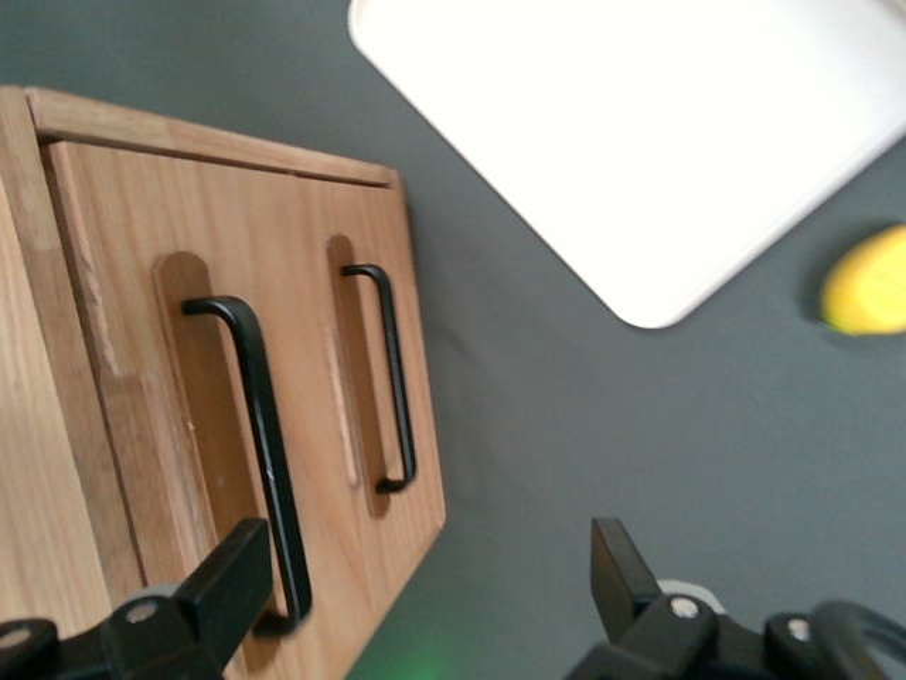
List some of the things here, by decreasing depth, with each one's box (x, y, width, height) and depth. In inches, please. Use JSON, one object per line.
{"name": "white cutting board", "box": [350, 0, 556, 327], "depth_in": 16.5}
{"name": "yellow lemon", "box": [821, 224, 85, 112], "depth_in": 14.3}
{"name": "wooden cabinet", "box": [0, 89, 445, 590], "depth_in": 8.6}

